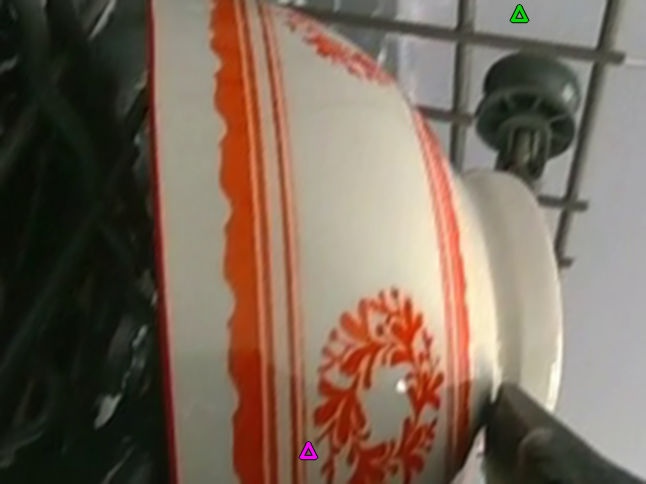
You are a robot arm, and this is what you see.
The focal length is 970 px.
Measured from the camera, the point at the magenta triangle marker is 11.1 cm away.
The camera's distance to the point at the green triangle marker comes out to 47.4 cm.
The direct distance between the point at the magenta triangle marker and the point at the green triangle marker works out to 40.0 cm.
